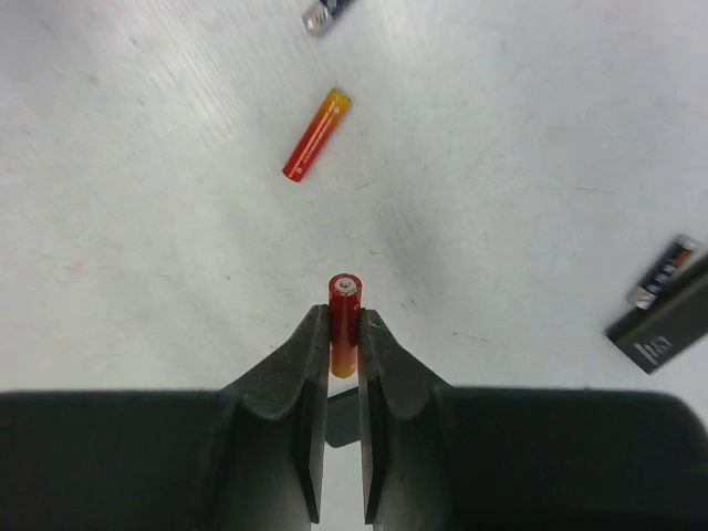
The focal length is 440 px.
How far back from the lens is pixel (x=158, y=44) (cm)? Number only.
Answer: 17.7
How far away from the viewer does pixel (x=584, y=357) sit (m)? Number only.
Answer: 0.259
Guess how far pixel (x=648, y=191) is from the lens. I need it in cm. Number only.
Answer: 21.1
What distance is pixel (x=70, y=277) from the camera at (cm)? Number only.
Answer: 22.6
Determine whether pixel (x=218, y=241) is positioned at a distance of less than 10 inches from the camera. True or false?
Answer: True
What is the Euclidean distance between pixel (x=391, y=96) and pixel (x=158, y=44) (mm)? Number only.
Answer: 98
